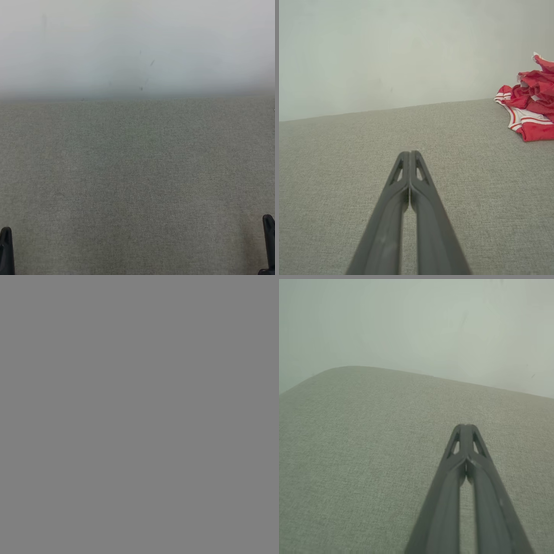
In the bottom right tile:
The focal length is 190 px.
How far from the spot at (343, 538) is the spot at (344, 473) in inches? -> 2.7
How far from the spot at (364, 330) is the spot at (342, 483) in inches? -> 21.8
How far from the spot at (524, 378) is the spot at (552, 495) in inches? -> 20.0
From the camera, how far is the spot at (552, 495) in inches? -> 7.3
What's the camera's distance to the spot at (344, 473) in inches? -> 8.8
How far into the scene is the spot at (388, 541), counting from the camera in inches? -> 6.6
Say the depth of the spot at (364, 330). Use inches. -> 25.1
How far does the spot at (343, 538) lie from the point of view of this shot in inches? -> 6.7
